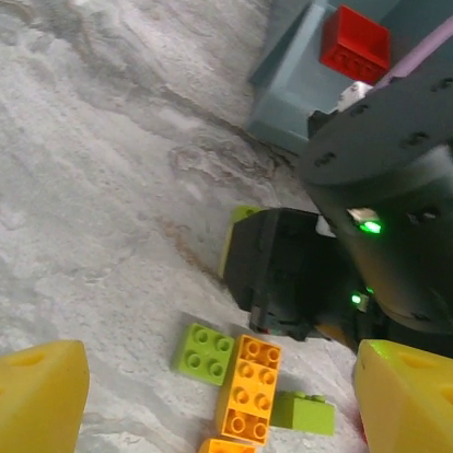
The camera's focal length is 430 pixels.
To bring the camera into contact with one of the green lego seen at (204, 352) or the red lego seen at (355, 43), which needs less travel?
A) the red lego
B) the green lego
B
Filling the blank in 'the green lego seen at (204, 352) is to the ___ of the red lego seen at (355, 43)', which word makes it true, right or left?
A) left
B) right
A
From the wrist camera's view, on which side of the gripper, right or left, could another object sit without sharing the red lego seen at (355, 43)'s side?
A) left
B) right
A
For an observer way out past the red lego seen at (355, 43) and the green lego seen at (204, 352), facing the camera, which would be the foreground object, the green lego seen at (204, 352) or the red lego seen at (355, 43)?
A) the green lego
B) the red lego
B
